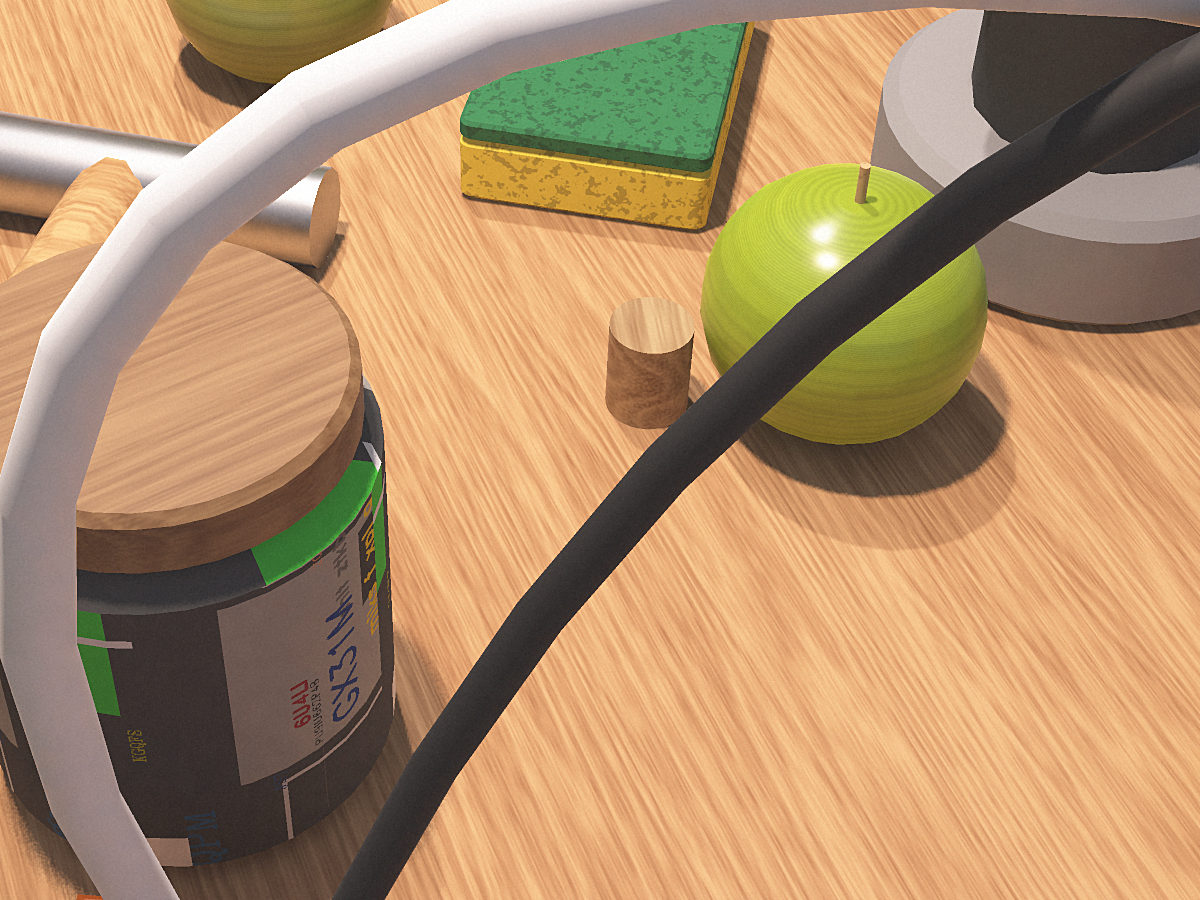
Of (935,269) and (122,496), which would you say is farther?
(122,496)

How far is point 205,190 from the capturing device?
221 mm

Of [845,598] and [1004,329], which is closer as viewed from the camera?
[845,598]

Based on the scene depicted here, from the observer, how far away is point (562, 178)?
569 millimetres

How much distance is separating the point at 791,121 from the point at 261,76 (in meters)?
0.154

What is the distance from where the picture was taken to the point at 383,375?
530 mm

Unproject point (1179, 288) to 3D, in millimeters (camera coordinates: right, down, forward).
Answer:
(151, -42, 544)

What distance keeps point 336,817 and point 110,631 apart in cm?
8.7

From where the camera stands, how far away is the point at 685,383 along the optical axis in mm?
516

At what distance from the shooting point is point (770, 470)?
511 millimetres

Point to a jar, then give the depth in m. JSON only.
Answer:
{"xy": [224, 558], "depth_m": 0.366}

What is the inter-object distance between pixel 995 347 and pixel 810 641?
0.381 ft

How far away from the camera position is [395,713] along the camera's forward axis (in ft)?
1.489

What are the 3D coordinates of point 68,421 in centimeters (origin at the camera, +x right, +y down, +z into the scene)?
(-6.1, -0.3, 23.8)

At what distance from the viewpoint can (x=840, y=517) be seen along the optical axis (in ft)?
1.643

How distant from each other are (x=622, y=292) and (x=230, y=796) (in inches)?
7.97

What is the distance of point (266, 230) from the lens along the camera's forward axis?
1.780 ft

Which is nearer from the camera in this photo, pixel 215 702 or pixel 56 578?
pixel 56 578
